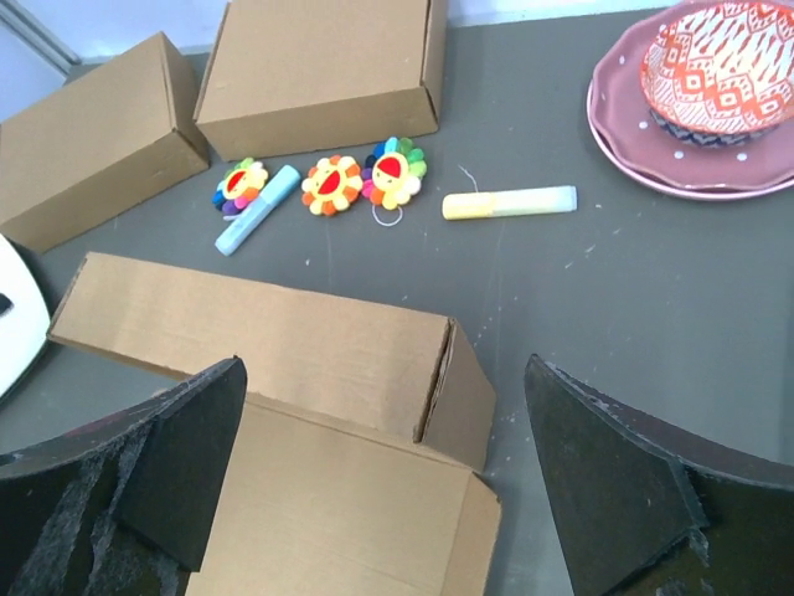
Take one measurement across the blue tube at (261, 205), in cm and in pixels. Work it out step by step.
True size ≈ 11.7 cm
Opposite edges: (219, 250), (295, 171)
Size in the image = √((295 − 219)² + (250 − 171)²) = 110 px
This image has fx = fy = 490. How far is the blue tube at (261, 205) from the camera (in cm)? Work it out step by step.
Distance = focal length × true size / size in the image = 490 × 11.7 / 110 = 52.1 cm
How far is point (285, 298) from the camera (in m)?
0.265
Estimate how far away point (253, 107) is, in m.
0.505
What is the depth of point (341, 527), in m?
0.387
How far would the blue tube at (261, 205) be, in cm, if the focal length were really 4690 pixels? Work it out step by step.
Distance = focal length × true size / size in the image = 4690 × 11.7 / 110 = 498.8 cm
